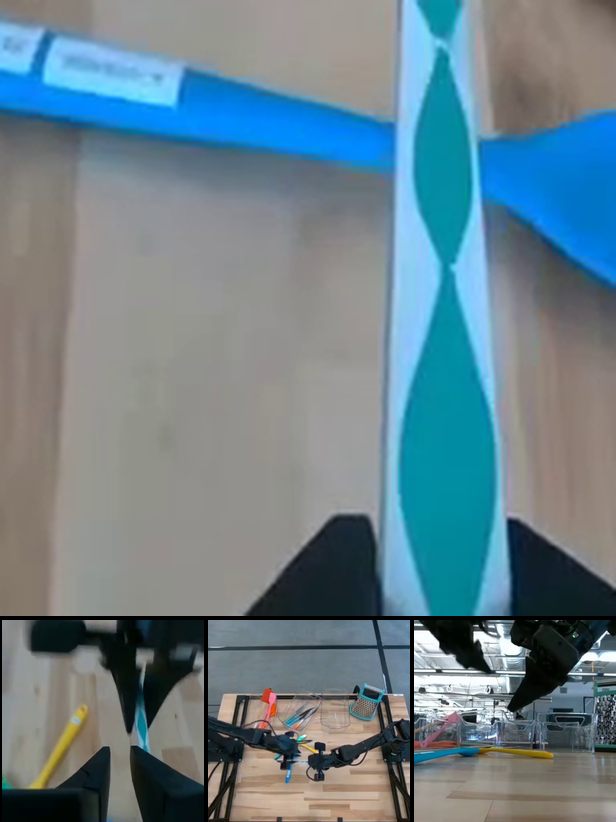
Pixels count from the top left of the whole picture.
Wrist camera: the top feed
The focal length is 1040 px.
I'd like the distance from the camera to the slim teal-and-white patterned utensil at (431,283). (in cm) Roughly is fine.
10 centimetres.
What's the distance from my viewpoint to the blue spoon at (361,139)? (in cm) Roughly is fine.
21 centimetres.
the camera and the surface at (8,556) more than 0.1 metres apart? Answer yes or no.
Yes.
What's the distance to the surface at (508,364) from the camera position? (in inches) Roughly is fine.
8 inches.
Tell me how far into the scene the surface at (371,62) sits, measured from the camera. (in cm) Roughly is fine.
23 centimetres.
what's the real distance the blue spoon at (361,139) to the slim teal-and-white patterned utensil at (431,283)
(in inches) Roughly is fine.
5 inches.
